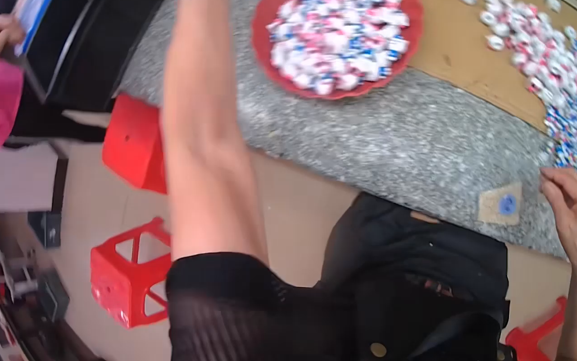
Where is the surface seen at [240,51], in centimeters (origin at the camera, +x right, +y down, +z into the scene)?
(-8.3, -20.8, 41.6)

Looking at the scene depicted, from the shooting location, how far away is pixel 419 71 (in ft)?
1.13

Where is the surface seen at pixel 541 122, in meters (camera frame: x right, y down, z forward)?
(0.369, -0.072, 0.274)

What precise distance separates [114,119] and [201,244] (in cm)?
90.4

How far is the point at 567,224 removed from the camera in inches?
7.27

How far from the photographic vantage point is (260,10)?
368mm

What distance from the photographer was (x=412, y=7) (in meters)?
0.30

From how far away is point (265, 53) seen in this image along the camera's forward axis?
1.205 ft

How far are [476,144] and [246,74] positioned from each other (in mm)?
367

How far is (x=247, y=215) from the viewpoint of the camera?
225 millimetres

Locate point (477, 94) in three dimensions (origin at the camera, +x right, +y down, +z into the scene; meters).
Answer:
(0.267, -0.116, 0.312)

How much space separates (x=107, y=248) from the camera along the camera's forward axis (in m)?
0.94

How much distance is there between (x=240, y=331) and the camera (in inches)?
6.26

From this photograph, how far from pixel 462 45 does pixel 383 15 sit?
13.0cm

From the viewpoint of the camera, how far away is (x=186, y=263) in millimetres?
189
